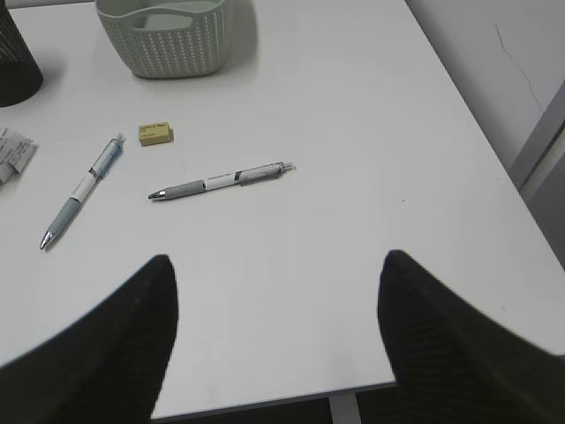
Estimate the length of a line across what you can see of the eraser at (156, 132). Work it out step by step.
Physical size: about 3.6 cm
Endpoints: (138, 136), (172, 130)
Size in the image = sqrt((172 - 138)^2 + (136 - 130)^2) = 35 px
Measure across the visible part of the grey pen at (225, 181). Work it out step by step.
Physical size: about 14.6 cm
Endpoints: (150, 198), (294, 166)
Size in the image = sqrt((294 - 150)^2 + (198 - 166)^2) = 148 px
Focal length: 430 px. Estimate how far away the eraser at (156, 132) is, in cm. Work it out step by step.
Distance = focal length * physical size / size in the image = 430 * 3.6 / 35 = 44.2 cm
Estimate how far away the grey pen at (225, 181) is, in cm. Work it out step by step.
Distance = focal length * physical size / size in the image = 430 * 14.6 / 148 = 42.4 cm
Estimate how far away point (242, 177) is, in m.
0.429
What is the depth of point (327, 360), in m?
0.328
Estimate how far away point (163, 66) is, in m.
0.512
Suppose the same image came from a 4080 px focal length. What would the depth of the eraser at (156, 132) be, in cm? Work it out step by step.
Distance = focal length * physical size / size in the image = 4080 * 3.6 / 35 = 419.7 cm
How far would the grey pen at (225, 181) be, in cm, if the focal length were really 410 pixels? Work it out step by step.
Distance = focal length * physical size / size in the image = 410 * 14.6 / 148 = 40.4 cm
